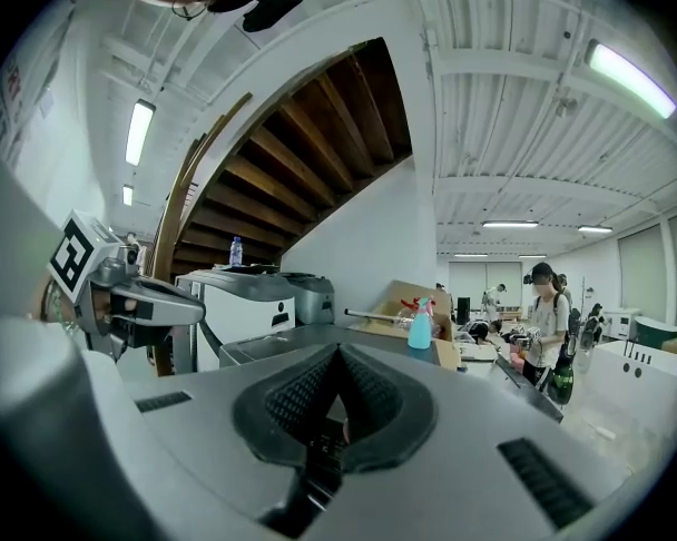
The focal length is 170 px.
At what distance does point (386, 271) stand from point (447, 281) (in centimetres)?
439.7

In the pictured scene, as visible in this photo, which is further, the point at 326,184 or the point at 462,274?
the point at 462,274

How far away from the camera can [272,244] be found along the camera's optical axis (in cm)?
198.6

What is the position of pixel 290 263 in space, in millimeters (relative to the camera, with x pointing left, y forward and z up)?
(625, 2135, 92)

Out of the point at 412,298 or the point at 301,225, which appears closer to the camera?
the point at 412,298

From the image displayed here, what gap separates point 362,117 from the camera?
3.556 feet

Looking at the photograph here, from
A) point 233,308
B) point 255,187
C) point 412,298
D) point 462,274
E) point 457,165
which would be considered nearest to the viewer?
point 233,308

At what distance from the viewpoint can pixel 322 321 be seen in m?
1.418

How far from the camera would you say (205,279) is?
69.5 cm

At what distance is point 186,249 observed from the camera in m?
1.432

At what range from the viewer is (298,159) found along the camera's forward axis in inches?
49.34

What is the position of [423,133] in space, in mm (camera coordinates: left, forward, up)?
(-733, 1106, 1182)

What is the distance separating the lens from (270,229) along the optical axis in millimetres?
1899

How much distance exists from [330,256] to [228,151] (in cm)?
138.2

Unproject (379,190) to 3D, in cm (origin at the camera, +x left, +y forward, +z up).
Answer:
(-45.1, 173.4, 88.3)

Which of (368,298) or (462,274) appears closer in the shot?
(368,298)

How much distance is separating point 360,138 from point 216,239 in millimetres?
1736

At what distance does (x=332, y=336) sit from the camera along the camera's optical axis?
0.666 meters

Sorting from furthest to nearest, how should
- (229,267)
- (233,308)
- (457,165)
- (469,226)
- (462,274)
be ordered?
(462,274) → (469,226) → (457,165) → (229,267) → (233,308)

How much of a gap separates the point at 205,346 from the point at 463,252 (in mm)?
6073

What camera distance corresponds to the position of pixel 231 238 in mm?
1696

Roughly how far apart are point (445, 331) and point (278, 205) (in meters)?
1.885

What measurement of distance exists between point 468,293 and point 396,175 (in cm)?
494.8
